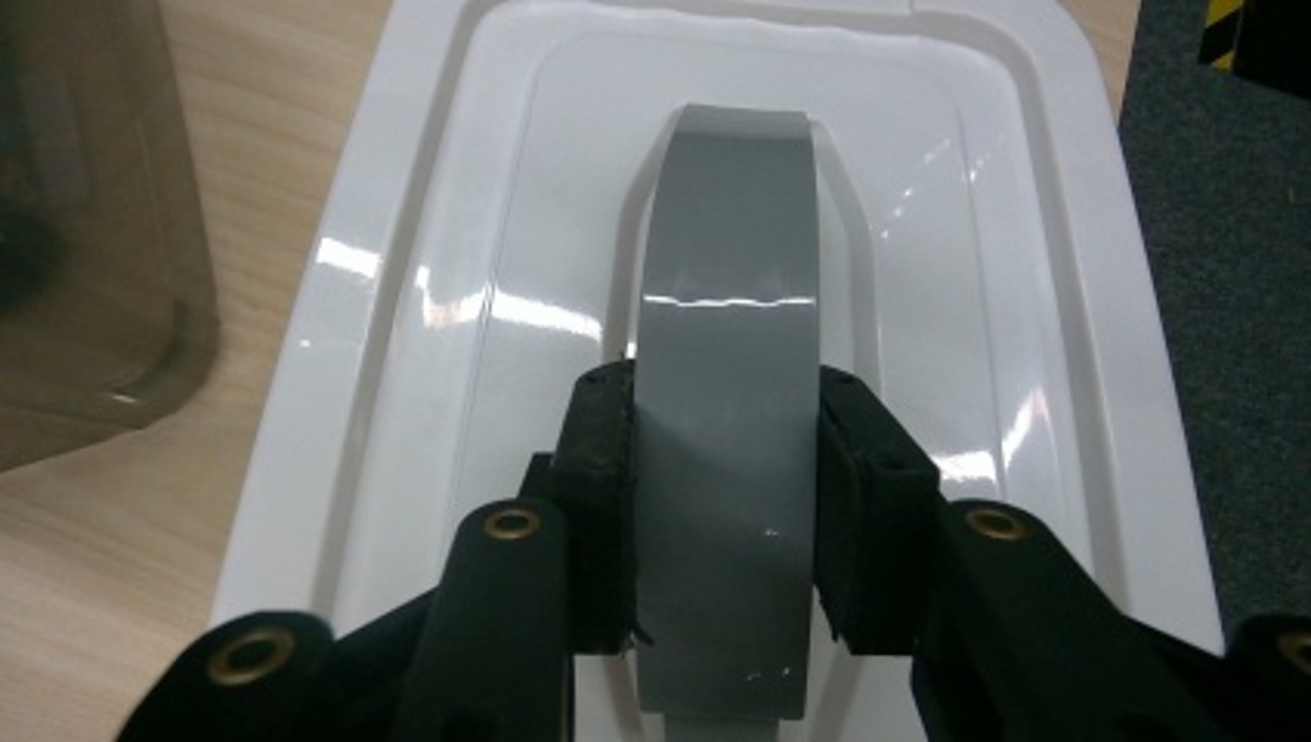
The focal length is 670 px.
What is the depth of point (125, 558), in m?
0.185
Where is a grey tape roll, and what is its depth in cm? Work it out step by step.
Pixel: (725, 394)
Edges: (641, 422), (814, 422)
Apparent size = 814 - 641 = 173 px
True size: about 2.3 cm
Distance from the camera = focal length * true size / apparent size = 670 * 2.3 / 173 = 8.9 cm
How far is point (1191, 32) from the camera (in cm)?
101.9
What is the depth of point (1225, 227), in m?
0.940
